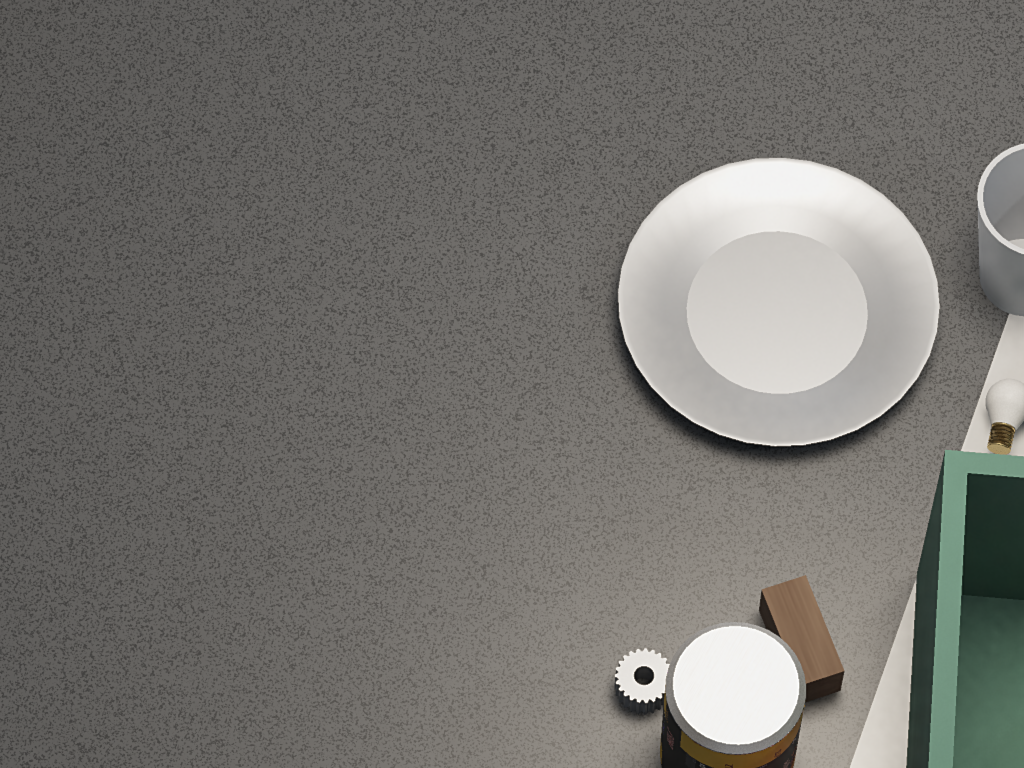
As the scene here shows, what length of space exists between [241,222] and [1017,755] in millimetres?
548

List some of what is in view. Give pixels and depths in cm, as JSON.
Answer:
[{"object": "plate", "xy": [778, 301], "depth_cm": 229.5}, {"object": "bulb", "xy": [1004, 413], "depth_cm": 224.3}]

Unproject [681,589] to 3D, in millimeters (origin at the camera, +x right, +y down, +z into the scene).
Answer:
(95, 115, 2224)

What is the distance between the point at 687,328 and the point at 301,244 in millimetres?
231

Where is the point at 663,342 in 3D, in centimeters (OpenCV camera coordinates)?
(8.7, -2.4, 227.5)

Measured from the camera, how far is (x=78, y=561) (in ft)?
7.327

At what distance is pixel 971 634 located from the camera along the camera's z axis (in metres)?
2.207

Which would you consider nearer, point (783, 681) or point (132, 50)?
point (783, 681)

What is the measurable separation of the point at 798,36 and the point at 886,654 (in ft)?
1.302

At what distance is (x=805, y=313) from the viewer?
2.291 metres

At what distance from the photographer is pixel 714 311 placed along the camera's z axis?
7.521ft

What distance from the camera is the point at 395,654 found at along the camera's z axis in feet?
7.246

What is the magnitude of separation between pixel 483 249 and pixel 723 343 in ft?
0.499

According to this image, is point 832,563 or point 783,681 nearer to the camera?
point 783,681

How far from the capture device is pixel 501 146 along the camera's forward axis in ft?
7.688

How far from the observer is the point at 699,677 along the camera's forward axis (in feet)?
6.838

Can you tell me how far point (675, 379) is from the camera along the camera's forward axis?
226.2cm
